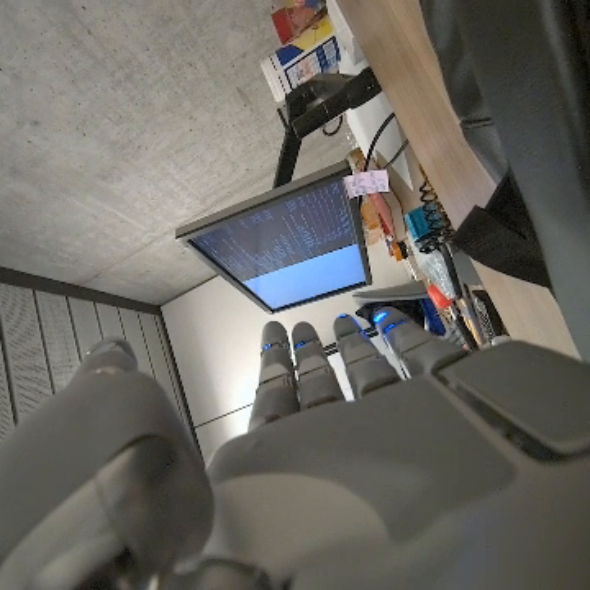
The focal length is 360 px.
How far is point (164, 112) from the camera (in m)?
1.221
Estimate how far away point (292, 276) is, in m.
0.997
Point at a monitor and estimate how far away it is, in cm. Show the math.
Pixel: (284, 245)
Edge pixels: (221, 276), (359, 221)
Span in the image = sqrt((359 - 221)^2 + (276 - 221)^2) = 149 px
Actual span: about 35.5 cm
Depth = focal length * actual span / span in the image = 360 * 35.5 / 149 = 85.8 cm
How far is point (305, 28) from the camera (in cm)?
94.8
